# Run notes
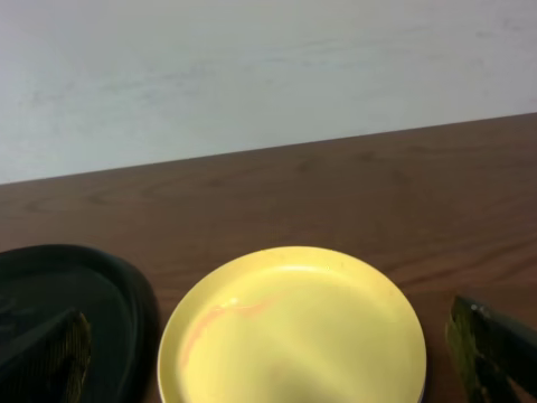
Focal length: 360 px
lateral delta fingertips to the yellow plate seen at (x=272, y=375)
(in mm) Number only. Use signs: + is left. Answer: -10
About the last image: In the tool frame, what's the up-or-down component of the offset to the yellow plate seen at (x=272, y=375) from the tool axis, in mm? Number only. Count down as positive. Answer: +153
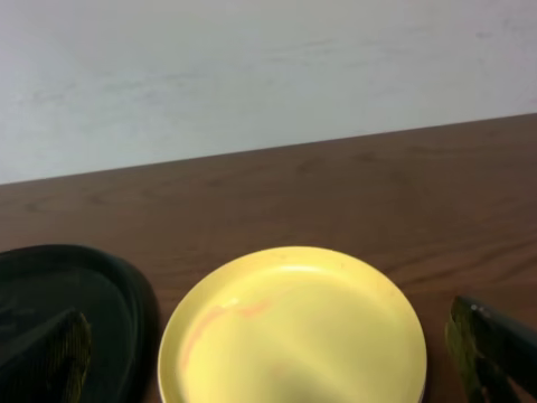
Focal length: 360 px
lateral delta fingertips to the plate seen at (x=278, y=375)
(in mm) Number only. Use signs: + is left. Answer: -14
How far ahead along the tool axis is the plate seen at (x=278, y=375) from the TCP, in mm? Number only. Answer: 114
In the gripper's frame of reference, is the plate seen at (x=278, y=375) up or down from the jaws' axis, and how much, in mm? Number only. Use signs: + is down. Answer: +153
